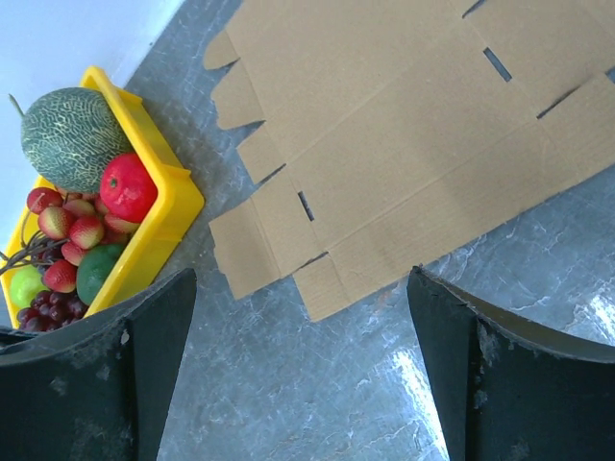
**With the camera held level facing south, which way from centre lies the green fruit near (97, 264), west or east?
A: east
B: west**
A

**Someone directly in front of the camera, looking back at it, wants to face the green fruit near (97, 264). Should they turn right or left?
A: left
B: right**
B

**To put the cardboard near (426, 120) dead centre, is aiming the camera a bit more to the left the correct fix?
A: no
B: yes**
A

